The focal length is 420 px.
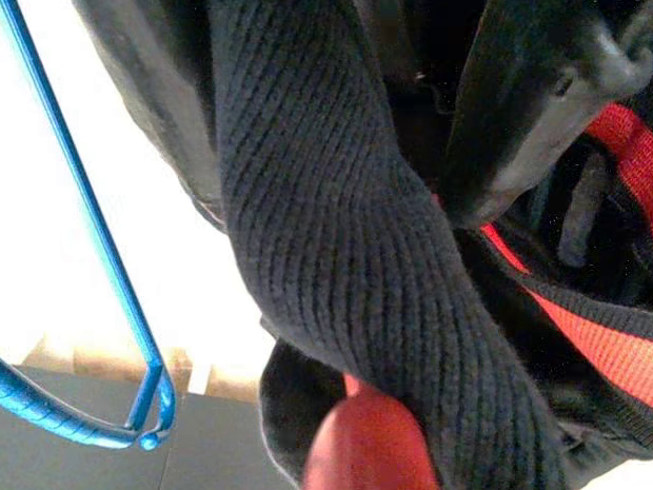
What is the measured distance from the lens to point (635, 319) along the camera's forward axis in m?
0.08

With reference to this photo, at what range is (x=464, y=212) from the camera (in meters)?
0.08

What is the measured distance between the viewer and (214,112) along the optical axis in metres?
0.06

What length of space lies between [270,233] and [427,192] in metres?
0.03

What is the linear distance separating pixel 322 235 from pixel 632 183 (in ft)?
0.20

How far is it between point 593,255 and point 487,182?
3.8 centimetres

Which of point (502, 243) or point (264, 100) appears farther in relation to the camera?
point (502, 243)

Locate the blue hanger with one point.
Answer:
[100,235]

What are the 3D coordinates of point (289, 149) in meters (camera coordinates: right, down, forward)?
(-0.005, -0.013, 0.056)

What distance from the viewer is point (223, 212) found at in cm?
5.8

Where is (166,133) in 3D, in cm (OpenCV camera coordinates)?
(-2.4, -1.7, 6.3)

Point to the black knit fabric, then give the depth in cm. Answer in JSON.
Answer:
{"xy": [340, 267], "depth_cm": 5.6}

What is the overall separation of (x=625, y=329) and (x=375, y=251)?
0.184 feet

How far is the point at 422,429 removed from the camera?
0.06 meters

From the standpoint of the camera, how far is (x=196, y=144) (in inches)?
2.49

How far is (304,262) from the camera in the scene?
55 millimetres

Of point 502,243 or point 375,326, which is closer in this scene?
point 375,326

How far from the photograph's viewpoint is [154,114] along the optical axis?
0.202 feet
